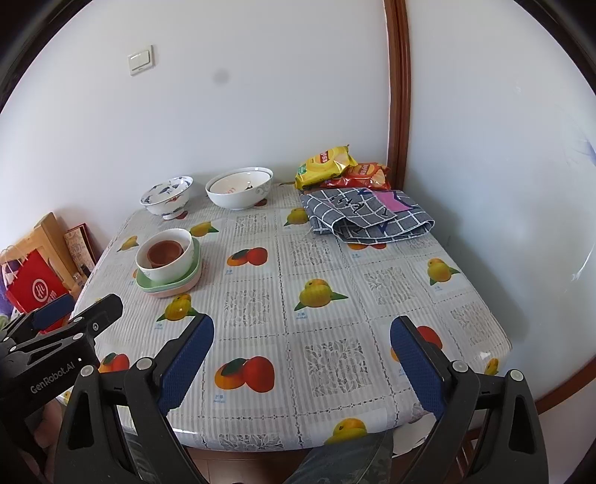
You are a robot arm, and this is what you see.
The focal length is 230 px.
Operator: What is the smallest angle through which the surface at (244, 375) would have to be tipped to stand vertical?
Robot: Roughly 90 deg.
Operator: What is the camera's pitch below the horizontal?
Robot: Roughly 38 deg.
